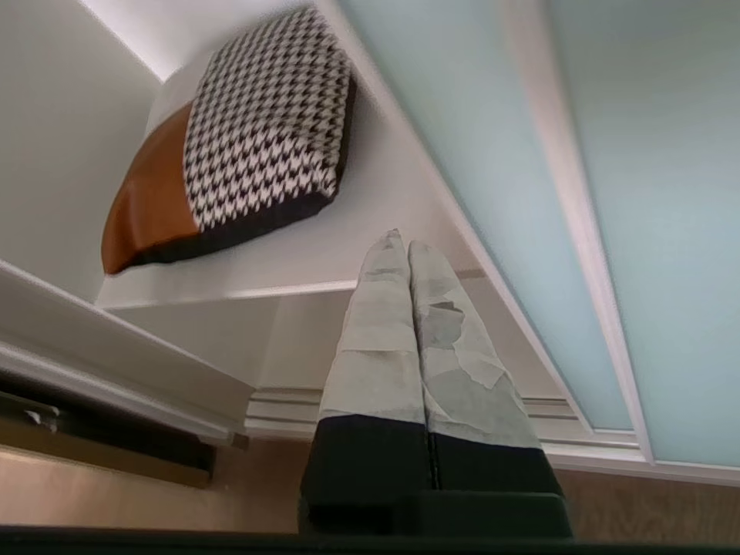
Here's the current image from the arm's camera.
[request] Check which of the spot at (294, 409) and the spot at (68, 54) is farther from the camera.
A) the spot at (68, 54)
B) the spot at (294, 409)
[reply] B
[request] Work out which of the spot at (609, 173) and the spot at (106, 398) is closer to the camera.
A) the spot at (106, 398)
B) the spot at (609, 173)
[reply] B
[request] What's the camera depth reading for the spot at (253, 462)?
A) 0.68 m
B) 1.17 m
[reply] B
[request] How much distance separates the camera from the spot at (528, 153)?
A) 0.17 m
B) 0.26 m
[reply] B
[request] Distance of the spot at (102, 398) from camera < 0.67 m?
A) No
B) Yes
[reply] A
